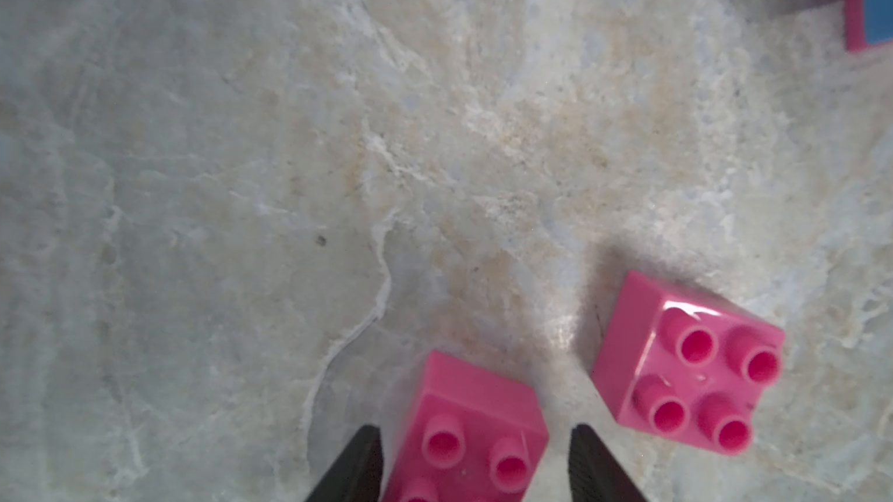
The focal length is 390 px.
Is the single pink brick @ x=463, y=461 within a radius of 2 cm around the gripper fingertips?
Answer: yes
